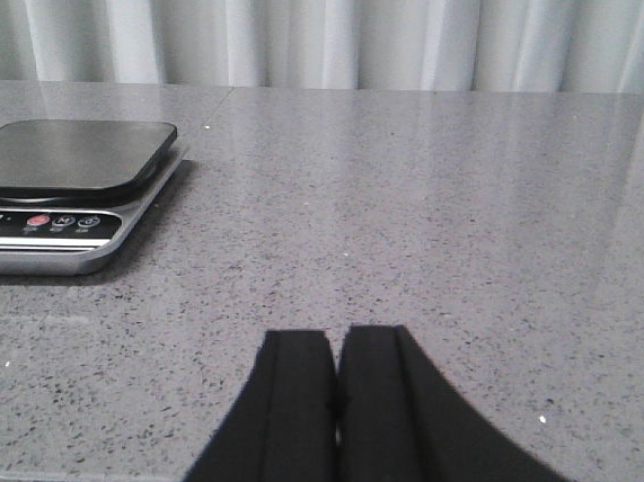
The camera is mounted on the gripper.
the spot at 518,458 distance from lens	2.7 inches
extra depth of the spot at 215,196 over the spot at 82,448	8.1 inches
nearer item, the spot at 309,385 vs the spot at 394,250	The spot at 309,385
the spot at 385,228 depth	14.6 inches
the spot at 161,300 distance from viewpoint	11.6 inches
